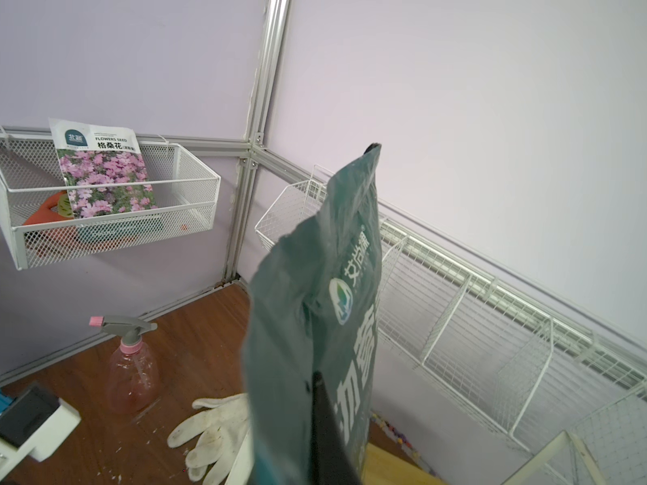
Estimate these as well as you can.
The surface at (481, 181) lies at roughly 42.8 centimetres from the camera.
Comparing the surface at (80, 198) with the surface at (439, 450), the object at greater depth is the surface at (439, 450).
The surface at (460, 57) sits 40.8 centimetres from the camera.
